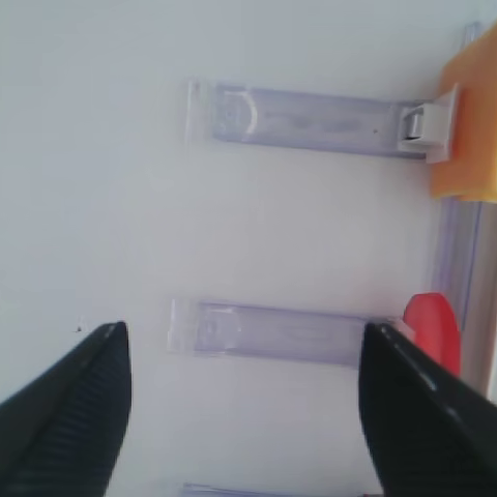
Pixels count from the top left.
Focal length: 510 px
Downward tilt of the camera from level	82 deg
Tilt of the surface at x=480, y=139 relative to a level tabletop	86 deg
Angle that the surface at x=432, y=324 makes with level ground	85 deg
